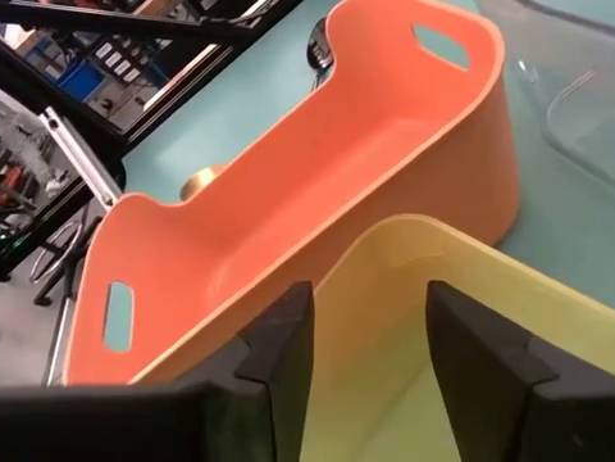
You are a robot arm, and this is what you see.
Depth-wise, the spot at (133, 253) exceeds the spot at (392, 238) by 122 millimetres.
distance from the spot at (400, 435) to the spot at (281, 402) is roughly 110 millimetres
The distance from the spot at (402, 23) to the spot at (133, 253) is 189 millimetres.
